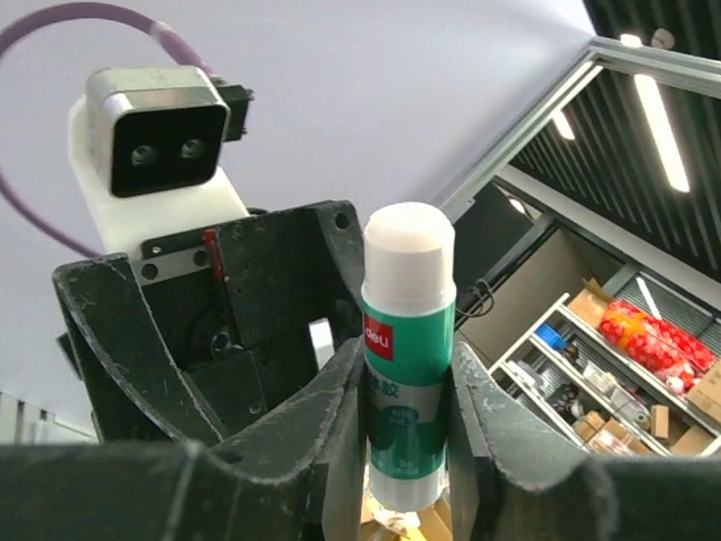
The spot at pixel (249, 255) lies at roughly 23.5 centimetres from the camera.
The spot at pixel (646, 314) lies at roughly 383.3 centimetres from the camera.
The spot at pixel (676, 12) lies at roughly 240.1 centimetres from the camera.
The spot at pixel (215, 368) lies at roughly 22.7 centimetres from the camera.
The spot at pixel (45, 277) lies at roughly 70.9 centimetres from the camera.
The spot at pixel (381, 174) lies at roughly 82.4 centimetres from the camera.
